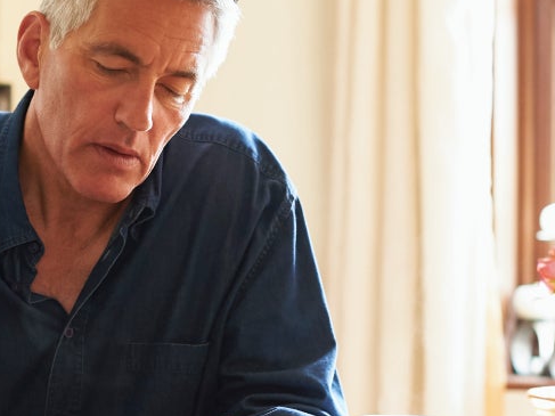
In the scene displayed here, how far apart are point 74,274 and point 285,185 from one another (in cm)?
30

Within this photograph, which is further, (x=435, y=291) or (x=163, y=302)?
(x=435, y=291)

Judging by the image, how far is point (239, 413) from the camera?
1.73 metres

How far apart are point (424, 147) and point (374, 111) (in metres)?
0.16

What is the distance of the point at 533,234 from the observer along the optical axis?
12.8 ft

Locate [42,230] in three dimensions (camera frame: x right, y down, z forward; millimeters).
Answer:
(-294, 28, 1857)

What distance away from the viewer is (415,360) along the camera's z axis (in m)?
3.63

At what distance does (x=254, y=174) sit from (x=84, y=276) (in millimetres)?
264

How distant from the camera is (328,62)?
12.5 ft

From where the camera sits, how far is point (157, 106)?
1776 mm

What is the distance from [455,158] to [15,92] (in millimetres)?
1206

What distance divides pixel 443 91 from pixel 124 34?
194 centimetres

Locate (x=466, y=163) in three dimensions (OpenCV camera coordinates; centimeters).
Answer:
(45, -11, 361)

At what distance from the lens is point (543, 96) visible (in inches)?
155

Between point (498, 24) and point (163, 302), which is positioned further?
point (498, 24)

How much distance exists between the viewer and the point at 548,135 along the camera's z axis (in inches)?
155

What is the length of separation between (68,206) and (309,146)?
1997 mm

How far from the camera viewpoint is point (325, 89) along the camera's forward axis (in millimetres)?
3822

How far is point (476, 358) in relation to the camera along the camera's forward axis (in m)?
3.62

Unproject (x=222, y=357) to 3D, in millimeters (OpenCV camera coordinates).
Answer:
(-67, 184, 1839)

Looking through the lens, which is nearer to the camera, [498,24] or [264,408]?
[264,408]
